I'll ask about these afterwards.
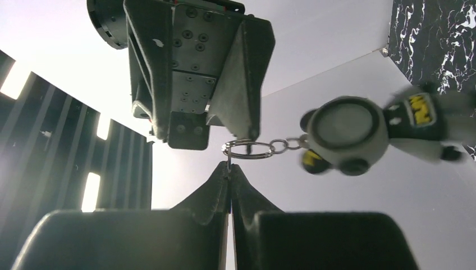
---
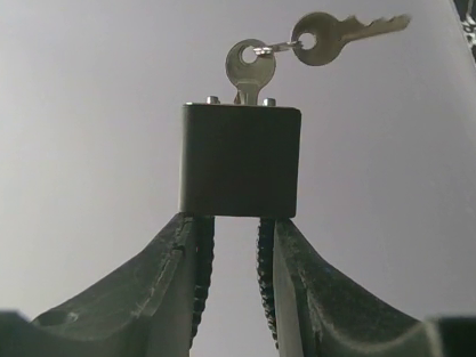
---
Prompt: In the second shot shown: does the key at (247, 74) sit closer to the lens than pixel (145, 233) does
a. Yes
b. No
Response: a

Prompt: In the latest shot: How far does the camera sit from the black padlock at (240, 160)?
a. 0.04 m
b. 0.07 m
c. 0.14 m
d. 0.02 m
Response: c

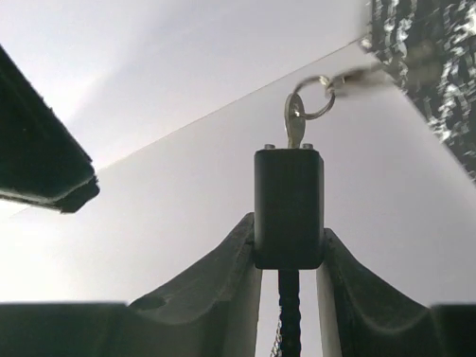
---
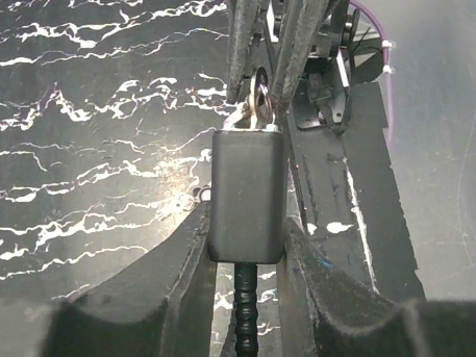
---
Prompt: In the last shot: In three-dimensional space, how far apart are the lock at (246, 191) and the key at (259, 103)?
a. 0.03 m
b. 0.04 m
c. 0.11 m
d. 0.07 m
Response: a

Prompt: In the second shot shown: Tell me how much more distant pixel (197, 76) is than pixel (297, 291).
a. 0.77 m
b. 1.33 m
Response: a

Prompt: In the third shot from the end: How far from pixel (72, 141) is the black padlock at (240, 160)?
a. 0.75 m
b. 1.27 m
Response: a

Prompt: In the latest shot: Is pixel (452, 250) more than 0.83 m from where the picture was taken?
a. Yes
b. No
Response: b

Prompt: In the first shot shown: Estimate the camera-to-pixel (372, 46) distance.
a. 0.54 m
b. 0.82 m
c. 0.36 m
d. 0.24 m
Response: b

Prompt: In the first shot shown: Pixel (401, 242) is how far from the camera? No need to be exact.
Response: 0.03 m

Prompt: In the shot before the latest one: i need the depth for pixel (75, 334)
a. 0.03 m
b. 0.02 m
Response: a

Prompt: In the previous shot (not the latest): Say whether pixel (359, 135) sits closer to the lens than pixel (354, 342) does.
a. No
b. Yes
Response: a

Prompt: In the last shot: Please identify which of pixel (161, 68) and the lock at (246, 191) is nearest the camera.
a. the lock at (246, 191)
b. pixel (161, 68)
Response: a

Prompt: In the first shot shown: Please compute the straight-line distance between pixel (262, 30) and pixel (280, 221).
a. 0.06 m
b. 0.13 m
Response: b

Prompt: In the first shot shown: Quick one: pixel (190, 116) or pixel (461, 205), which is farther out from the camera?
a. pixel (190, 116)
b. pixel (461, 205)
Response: b

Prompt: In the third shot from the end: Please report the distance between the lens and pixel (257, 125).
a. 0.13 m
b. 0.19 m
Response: a

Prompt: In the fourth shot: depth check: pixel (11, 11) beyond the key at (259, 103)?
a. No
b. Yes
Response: b

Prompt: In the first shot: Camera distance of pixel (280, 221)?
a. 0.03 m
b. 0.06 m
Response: a

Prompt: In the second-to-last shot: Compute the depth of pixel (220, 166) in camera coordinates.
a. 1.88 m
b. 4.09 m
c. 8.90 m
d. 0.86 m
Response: d

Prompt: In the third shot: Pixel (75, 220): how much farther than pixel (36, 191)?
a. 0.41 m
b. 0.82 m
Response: b

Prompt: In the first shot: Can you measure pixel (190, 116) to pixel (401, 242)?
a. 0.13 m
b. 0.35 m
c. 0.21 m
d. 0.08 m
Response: c

